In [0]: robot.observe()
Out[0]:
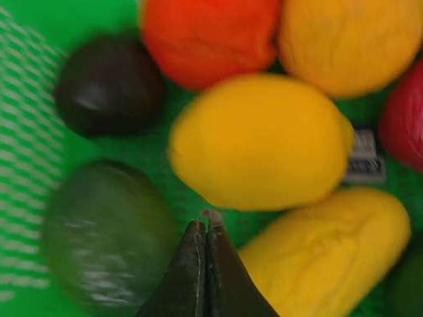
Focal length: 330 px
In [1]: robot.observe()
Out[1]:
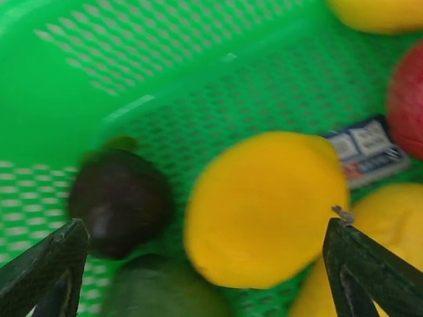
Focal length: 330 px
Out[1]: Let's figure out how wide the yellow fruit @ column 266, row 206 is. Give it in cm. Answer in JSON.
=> {"estimate_cm": 8.3}
